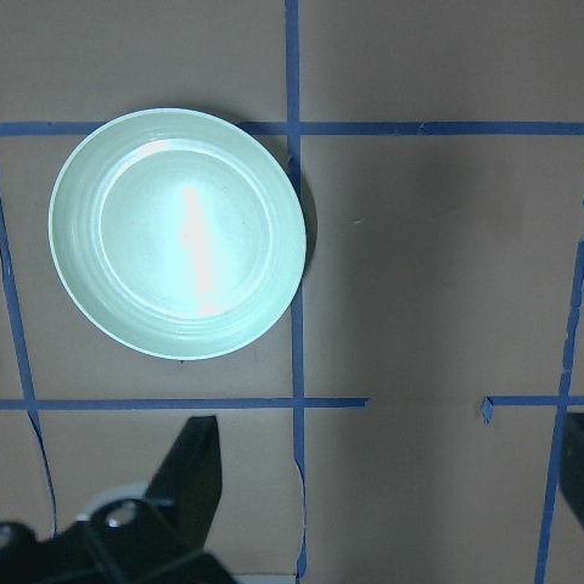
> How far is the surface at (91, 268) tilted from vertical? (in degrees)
About 61 degrees.
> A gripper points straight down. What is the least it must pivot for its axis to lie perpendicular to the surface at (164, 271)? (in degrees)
About 3 degrees.
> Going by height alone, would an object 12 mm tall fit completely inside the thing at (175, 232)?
Yes.
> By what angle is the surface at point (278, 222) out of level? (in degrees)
About 27 degrees.
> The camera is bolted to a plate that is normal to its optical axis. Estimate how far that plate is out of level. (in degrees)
About 18 degrees.
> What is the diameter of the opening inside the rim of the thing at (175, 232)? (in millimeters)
About 187 mm.
